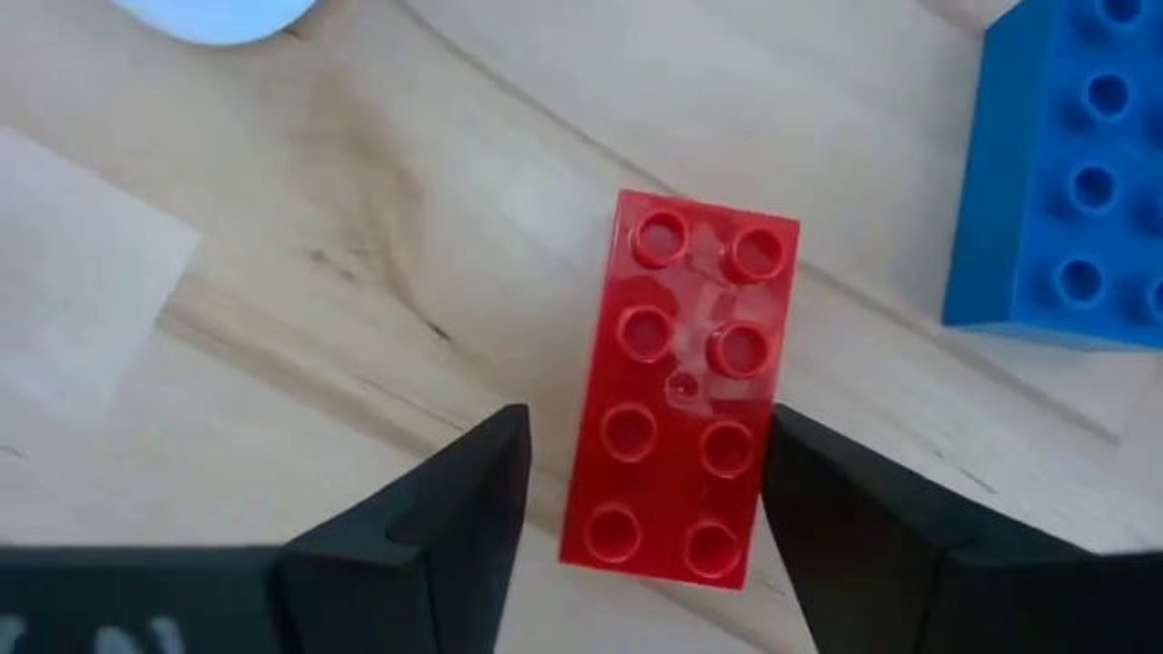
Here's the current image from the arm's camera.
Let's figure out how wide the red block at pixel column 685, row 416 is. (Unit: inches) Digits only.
1.2
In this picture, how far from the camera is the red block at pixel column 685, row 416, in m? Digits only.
0.097
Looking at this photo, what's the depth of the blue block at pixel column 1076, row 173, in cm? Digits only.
9.9
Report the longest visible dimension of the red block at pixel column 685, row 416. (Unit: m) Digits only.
0.062
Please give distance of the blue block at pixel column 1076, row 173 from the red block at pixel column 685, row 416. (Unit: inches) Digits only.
3.1
